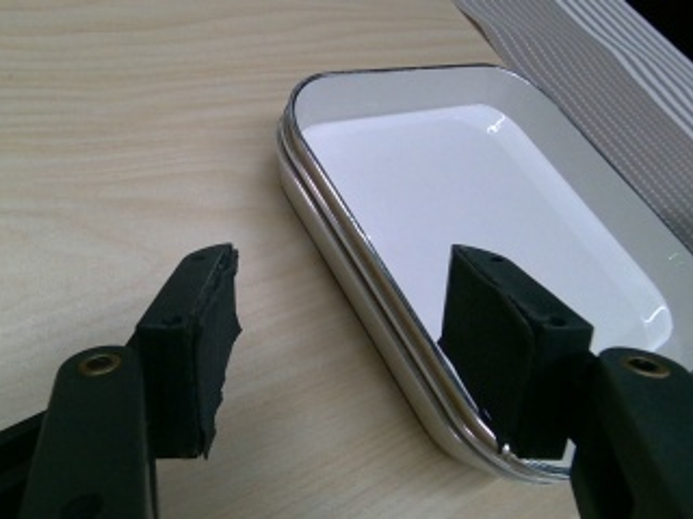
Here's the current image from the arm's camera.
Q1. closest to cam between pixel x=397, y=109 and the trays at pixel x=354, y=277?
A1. The trays at pixel x=354, y=277.

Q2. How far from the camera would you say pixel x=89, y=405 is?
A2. 2.4 inches.

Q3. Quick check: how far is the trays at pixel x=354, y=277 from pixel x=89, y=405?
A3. 3.7 inches.

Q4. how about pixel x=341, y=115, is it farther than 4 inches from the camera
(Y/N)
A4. Y.

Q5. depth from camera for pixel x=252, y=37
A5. 8.7 inches.

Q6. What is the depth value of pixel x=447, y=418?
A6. 5.1 inches.

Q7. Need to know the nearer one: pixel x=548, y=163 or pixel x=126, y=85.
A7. Pixel x=126, y=85.

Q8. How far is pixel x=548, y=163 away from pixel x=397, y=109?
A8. 3.3 inches.

